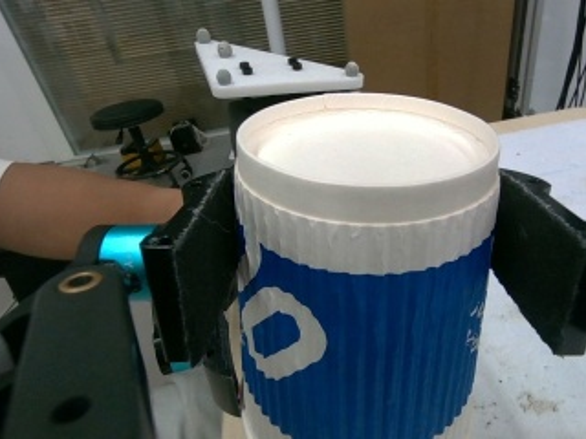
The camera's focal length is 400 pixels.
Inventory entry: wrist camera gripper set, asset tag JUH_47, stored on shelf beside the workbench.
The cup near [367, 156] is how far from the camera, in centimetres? 8.5 centimetres
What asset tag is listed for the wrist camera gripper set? JUH_47
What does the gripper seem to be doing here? It seems to be gripping or about to grip a paper cup that is upside down.
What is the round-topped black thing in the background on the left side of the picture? A black stool
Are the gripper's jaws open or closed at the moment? The jaws are open, with one on each side of the object between them.
